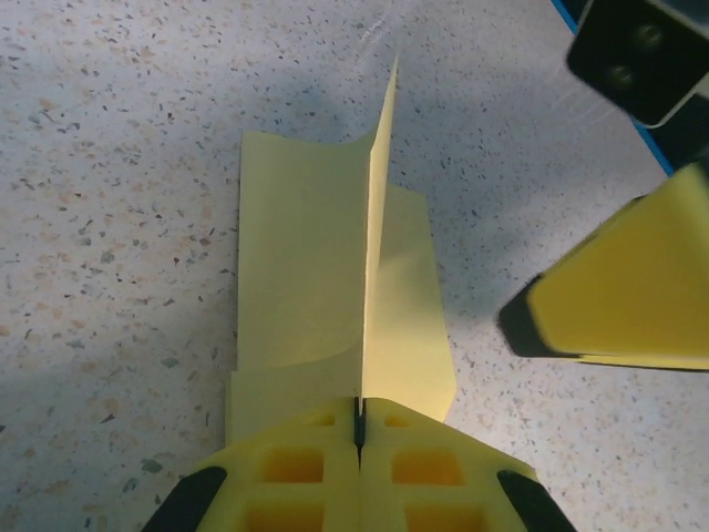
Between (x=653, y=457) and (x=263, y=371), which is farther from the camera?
(x=653, y=457)

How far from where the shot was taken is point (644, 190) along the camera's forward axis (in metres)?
0.419

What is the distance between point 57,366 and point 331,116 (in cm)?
15.0

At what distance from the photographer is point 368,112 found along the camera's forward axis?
220 millimetres

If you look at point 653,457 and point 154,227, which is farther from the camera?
point 653,457

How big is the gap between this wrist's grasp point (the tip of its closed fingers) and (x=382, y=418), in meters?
0.014

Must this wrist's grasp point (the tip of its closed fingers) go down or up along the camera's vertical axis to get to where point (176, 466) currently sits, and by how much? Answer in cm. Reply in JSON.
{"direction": "down", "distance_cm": 1.8}

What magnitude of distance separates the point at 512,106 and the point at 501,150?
63 millimetres

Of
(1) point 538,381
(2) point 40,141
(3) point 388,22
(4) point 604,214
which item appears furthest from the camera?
(4) point 604,214

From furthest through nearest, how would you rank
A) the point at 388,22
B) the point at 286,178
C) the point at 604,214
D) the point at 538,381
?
the point at 604,214 > the point at 388,22 > the point at 538,381 > the point at 286,178

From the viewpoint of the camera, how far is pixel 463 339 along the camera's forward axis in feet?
0.622

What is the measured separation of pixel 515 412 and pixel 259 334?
121 mm

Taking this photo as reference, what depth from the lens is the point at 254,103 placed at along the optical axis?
0.586 ft

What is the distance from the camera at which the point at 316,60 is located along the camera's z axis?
8.43 inches

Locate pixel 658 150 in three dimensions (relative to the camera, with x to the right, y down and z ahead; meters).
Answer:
(0.373, -0.141, 0.523)

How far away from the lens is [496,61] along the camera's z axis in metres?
0.346

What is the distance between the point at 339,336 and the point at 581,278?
0.088 metres

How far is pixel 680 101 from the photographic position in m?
0.137

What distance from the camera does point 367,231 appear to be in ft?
0.594

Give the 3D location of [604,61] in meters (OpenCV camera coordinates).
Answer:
(0.086, -0.070, 0.147)

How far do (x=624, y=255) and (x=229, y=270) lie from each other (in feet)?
0.362

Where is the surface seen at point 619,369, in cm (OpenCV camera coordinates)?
(15.7, 6.2, 25.3)

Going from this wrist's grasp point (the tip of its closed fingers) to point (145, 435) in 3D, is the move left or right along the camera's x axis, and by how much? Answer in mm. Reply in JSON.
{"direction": "left", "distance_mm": 55}

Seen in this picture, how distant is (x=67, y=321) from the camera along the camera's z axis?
0.362 feet

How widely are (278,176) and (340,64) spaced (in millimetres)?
92

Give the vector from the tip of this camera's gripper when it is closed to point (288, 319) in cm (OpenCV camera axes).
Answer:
(-2.4, -1.6, 5.3)

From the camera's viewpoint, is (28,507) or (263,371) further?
(263,371)
